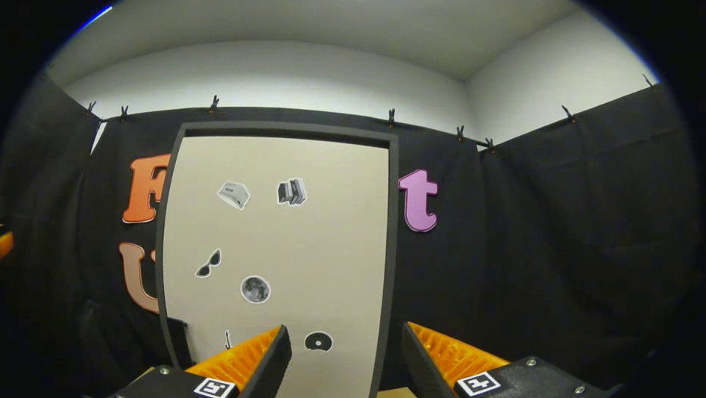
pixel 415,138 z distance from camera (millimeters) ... 1206
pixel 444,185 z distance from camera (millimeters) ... 1158
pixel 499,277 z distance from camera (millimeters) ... 953
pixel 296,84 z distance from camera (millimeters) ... 1562
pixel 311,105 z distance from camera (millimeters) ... 1546
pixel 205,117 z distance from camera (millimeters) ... 1045
